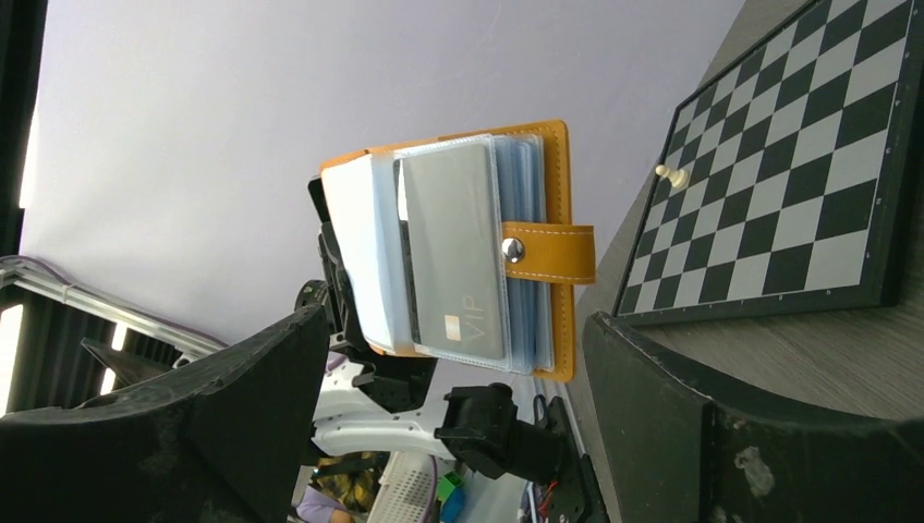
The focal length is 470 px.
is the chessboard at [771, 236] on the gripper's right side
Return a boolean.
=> true
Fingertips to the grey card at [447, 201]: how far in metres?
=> 0.054
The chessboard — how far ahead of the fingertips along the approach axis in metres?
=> 0.157
